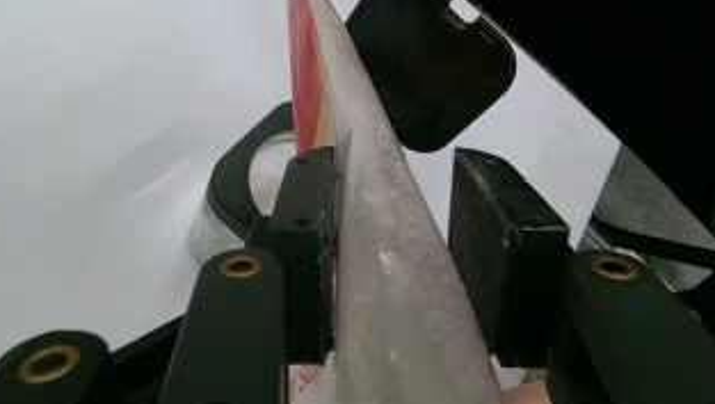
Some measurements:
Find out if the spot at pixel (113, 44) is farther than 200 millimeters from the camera Yes.
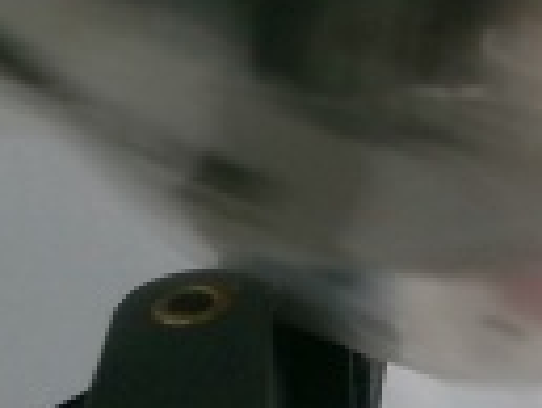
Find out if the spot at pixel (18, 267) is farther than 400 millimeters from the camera No.
